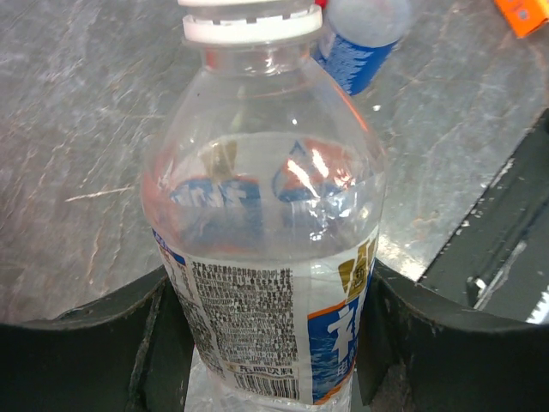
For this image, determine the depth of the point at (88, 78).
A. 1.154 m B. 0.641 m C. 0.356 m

C. 0.356 m

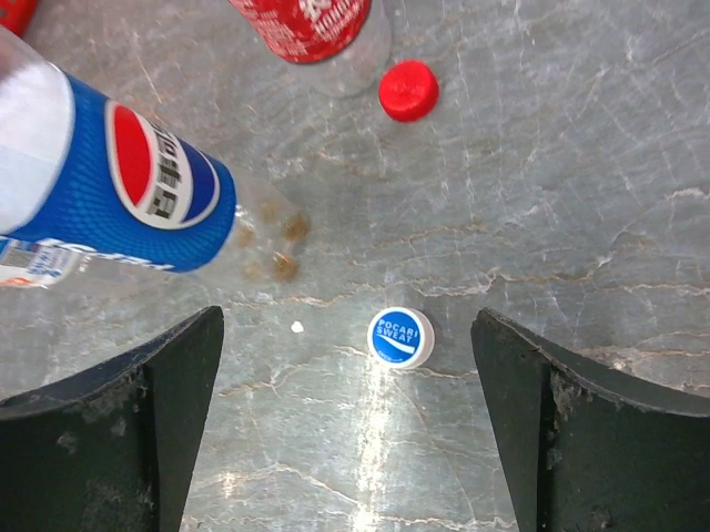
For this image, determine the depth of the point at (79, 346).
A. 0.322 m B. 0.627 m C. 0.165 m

A. 0.322 m

